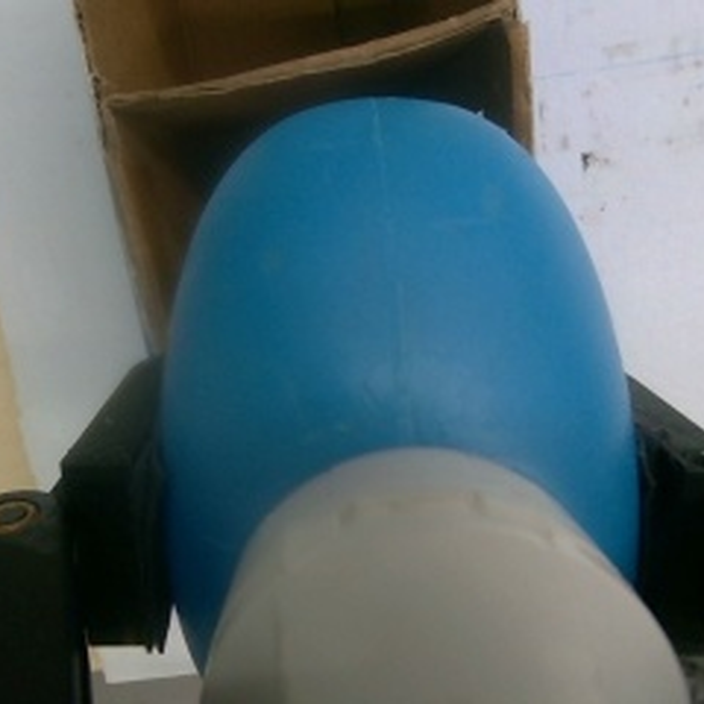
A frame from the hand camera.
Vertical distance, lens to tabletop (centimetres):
33.1
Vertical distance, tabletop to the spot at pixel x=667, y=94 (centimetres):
0.0
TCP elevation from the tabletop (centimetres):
22.2
